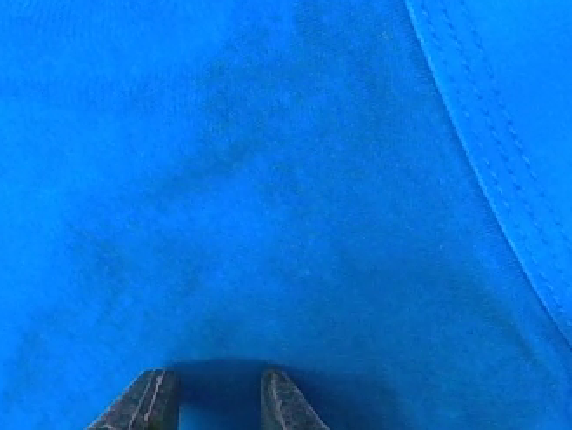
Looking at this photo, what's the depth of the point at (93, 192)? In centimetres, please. ~14.5 centimeters
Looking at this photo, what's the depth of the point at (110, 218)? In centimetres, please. ~14.5 centimeters
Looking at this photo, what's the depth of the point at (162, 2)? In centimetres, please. ~13.5 centimeters
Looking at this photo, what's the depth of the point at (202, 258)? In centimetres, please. ~14.2 centimeters
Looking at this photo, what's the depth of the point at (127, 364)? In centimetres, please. ~15.0 centimeters
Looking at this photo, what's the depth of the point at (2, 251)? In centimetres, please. ~15.3 centimeters
